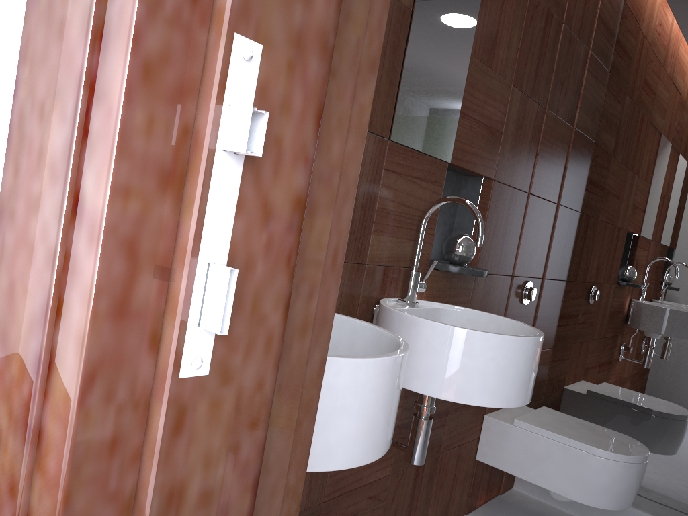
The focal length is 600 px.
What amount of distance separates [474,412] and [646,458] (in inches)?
23.5

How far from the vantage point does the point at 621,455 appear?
6.61 ft

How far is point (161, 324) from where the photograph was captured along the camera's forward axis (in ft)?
0.78

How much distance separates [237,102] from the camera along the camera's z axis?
0.77 ft

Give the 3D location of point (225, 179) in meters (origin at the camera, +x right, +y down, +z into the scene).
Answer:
(-0.05, -0.03, 0.24)

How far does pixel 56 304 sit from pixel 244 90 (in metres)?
0.11

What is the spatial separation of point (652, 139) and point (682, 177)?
21cm

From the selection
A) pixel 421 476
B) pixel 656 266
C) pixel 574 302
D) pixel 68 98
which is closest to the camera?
pixel 68 98

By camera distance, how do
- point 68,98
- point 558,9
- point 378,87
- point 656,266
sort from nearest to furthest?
point 68,98 < point 378,87 < point 558,9 < point 656,266

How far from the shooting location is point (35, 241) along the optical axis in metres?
0.23

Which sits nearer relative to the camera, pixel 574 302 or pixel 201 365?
pixel 201 365

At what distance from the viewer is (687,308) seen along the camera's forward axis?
2.43 m

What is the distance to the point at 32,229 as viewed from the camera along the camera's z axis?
9.3 inches

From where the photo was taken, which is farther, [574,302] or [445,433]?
[574,302]

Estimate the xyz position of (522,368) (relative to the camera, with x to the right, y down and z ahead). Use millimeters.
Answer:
(406, 252, 1356)

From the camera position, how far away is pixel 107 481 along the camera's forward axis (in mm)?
233

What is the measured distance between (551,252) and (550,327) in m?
0.37

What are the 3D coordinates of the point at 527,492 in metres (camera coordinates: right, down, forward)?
(0.81, 1.03, 2.63)

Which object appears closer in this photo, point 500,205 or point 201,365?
point 201,365

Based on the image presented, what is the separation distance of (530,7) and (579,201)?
39.7 inches

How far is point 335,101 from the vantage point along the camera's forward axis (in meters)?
0.32

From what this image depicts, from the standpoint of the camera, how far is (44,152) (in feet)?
0.77

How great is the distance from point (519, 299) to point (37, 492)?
2.26 metres
